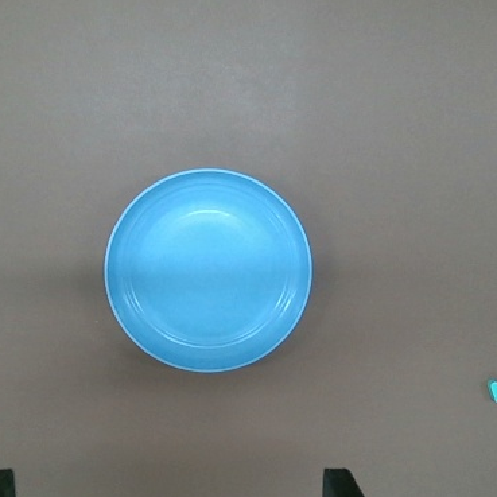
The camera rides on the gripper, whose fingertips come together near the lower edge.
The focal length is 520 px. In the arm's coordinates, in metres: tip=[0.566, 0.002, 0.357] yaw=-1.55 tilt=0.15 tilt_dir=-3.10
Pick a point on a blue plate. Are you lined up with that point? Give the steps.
Blue plate: at (209, 271)
Where the gripper would land: (191, 260)
Error right in the image ≈ 0.017 m
Error up in the image ≈ -0.011 m
Image right, in the arm's axes = (cos(yaw), sin(yaw)) = (cos(-1.55), sin(-1.55)) = (0.021, -1.000)
Image up, in the arm's axes = (-sin(yaw), cos(yaw)) = (1.000, 0.021)
Move = error right · image right + error up · image up = 0.017 · (0.021, -1.000) + (-0.011) · (1.000, 0.021) = (-0.011, -0.017) m
Goal = tip + move = (0.566, 0.002) + (-0.011, -0.017) = (0.555, -0.015) m
Length of the move = √((-0.011)² + (-0.017)²) = 0.02025 m
Lined up (within 0.02 m)? 0.02025 ≥ 0.02, so no
